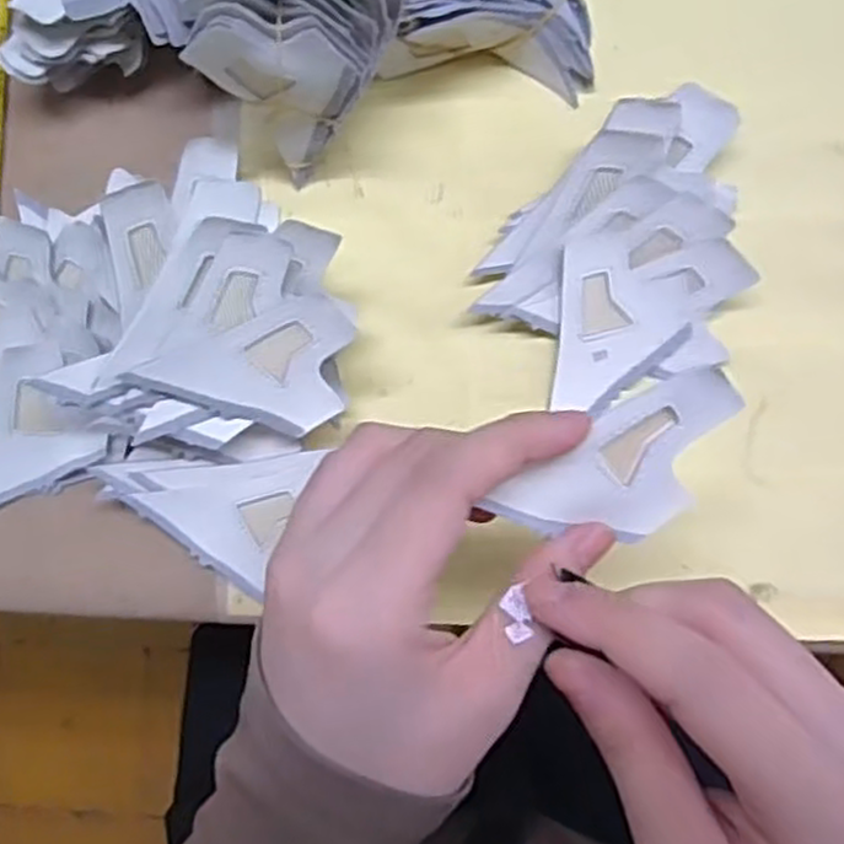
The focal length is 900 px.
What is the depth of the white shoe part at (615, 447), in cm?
24.3
